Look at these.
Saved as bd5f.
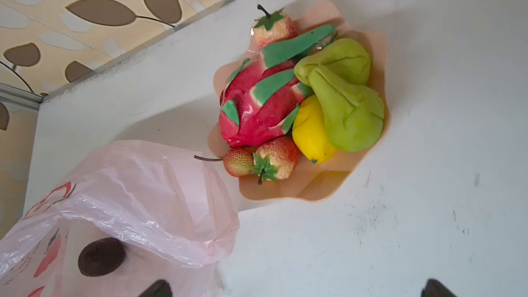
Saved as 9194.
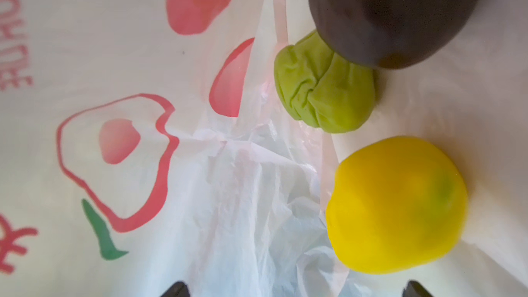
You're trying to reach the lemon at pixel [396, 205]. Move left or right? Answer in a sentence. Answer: I'd say right.
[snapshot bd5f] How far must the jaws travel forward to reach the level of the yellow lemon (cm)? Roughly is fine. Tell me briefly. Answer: The yellow lemon: 21 centimetres.
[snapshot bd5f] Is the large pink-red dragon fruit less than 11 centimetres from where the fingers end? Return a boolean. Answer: false
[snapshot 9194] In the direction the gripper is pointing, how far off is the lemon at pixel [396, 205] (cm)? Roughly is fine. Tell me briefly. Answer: About 3 centimetres, forward only.
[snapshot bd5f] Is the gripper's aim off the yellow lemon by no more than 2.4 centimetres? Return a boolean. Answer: false
